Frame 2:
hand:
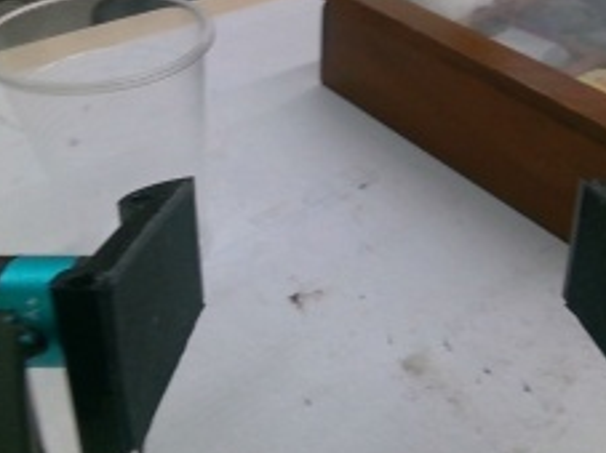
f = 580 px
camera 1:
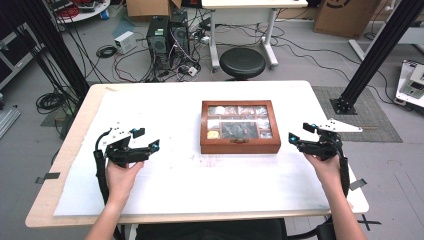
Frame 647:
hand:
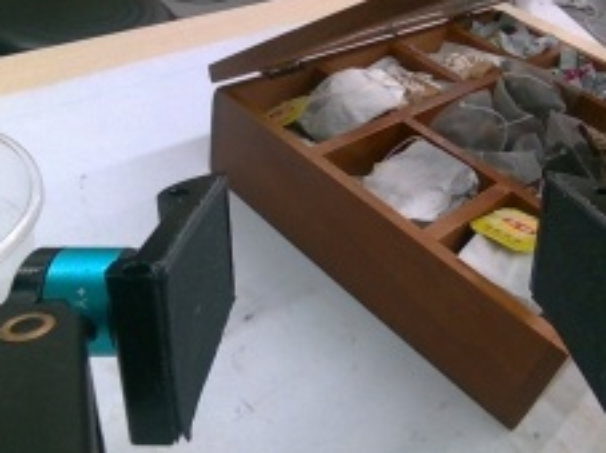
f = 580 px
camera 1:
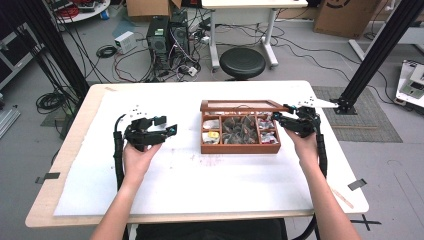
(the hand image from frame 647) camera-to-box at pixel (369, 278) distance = 0.247 m.
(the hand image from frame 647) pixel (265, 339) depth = 0.239 m.
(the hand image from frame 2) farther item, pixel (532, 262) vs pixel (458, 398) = Pixel (532, 262).
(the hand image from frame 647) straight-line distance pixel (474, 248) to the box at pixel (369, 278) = 0.049 m.
